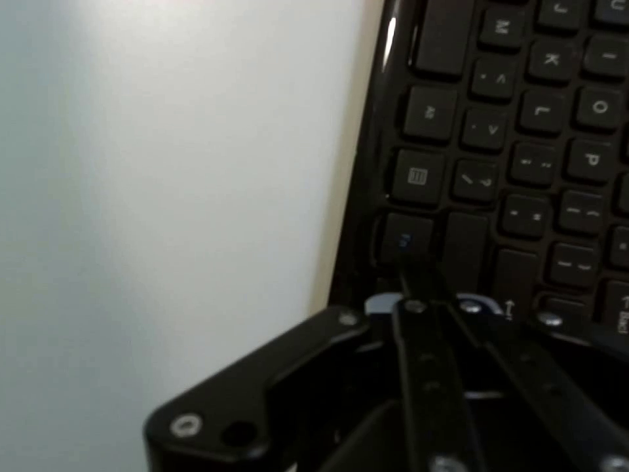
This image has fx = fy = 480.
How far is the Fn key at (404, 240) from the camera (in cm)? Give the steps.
Real size ~ 1.7 cm
Edges: (382, 237), (430, 245)
Apparent size = sqrt((430 - 382)**2 + (245 - 237)**2) = 49 px
Distance = focal length * real size / apparent size = 480 * 1.7 / 49 = 16.7 cm
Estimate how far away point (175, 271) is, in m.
0.19
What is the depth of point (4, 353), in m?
0.19
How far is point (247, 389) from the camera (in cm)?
9.5
